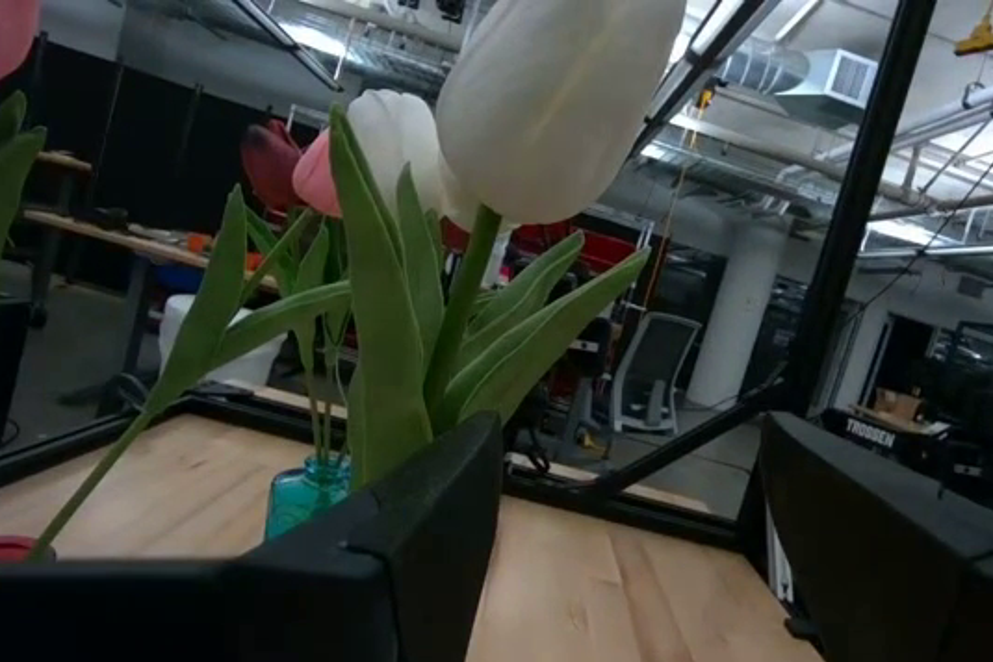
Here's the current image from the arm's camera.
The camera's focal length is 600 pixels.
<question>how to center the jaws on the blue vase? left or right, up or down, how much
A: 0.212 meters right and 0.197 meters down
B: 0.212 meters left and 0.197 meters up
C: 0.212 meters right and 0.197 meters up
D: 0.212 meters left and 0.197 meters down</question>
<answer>D: 0.212 meters left and 0.197 meters down</answer>
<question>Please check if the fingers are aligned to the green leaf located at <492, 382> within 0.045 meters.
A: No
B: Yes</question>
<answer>B: Yes</answer>
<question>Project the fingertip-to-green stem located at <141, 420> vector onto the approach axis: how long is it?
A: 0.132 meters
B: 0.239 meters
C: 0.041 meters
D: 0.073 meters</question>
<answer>A: 0.132 meters</answer>
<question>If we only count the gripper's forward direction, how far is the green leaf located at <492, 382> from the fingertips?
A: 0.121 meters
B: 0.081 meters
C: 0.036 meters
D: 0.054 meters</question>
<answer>C: 0.036 meters</answer>
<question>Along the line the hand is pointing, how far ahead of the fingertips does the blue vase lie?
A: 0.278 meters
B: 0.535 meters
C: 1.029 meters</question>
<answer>A: 0.278 meters</answer>
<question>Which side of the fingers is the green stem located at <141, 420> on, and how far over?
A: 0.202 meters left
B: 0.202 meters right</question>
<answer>A: 0.202 meters left</answer>
